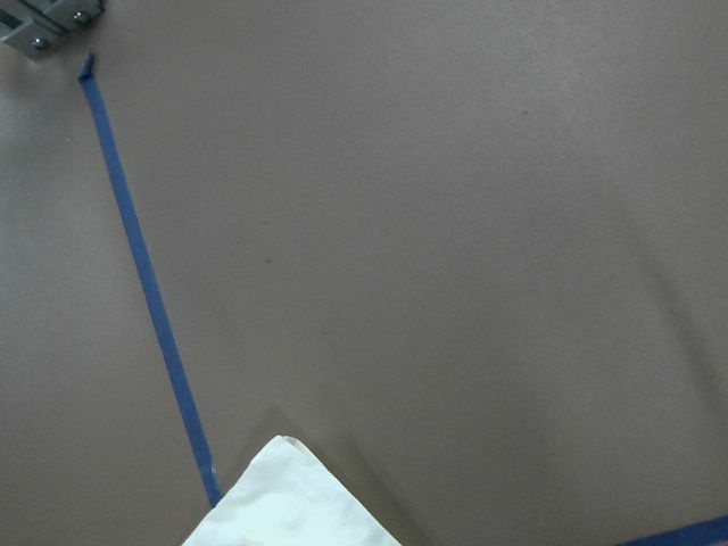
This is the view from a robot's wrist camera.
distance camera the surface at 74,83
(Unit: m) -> 0.33 m
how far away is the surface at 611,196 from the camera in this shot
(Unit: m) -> 0.24 m
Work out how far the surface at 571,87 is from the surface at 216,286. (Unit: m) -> 0.21 m
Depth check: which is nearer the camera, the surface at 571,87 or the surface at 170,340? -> the surface at 571,87
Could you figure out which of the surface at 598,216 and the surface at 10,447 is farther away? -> the surface at 10,447
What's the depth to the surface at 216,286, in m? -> 0.30 m
